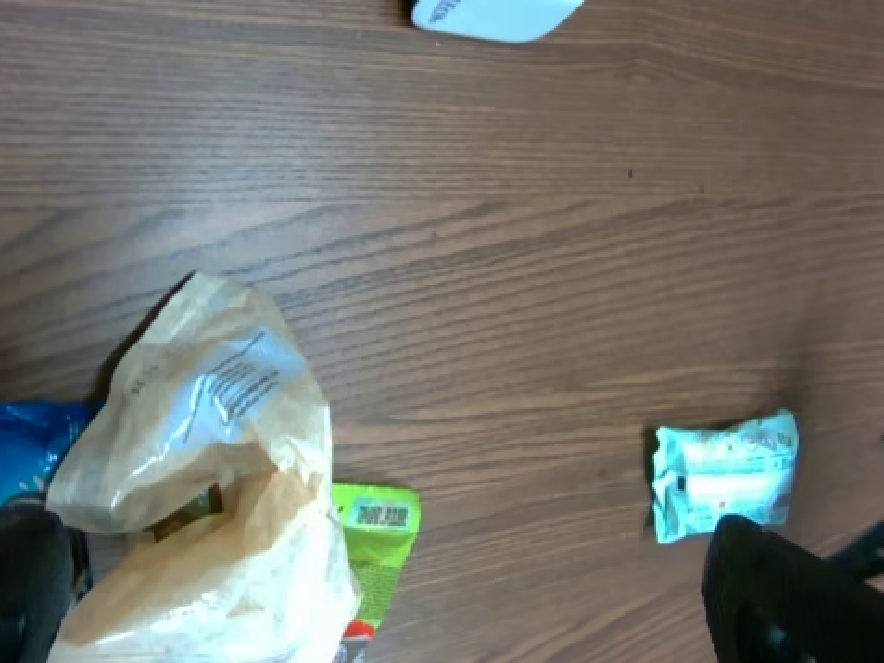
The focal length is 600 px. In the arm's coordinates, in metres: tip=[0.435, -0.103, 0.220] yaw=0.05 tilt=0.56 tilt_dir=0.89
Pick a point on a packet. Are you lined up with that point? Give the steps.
Packet: at (723, 469)
Where the gripper would land: (223, 400)
Error right in the image ≈ 0.353 m
Error up in the image ≈ -0.074 m
Image right, in the arm's axes = (cos(yaw), sin(yaw)) = (cos(0.05), sin(0.05)) = (0.999, 0.050)
Image up, in the arm's axes = (-sin(yaw), cos(yaw)) = (-0.050, 0.999)
Move = error right · image right + error up · image up = 0.353 · (0.999, 0.050) + (-0.074) · (-0.050, 0.999) = (0.356, -0.056) m
Goal = tip + move = (0.435, -0.103) + (0.356, -0.056) = (0.791, -0.159) m
Length of the move = √(0.356² + (-0.056)²) = 0.360 m
Lined up (within 0.02 m)? 0.360 ≥ 0.02, so no
